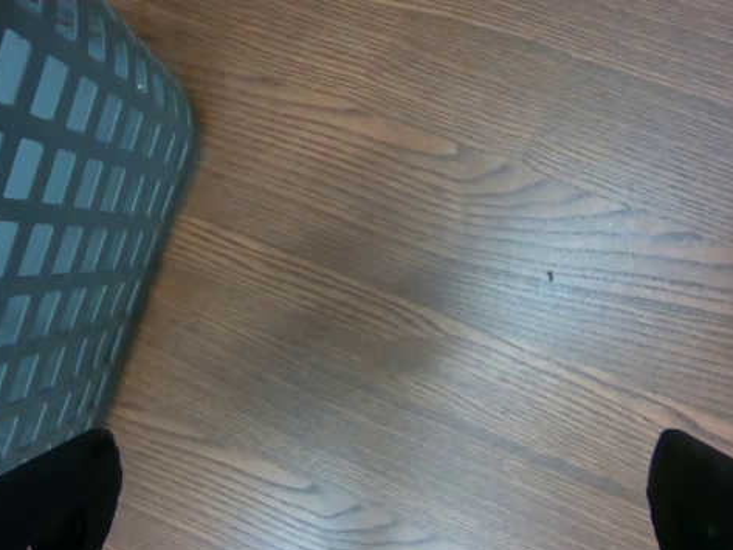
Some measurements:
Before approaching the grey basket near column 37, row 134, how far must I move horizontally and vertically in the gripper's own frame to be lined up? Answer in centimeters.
left 14.8 centimeters / up 3.4 centimeters
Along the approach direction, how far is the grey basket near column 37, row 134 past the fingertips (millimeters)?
approx. 153 millimeters
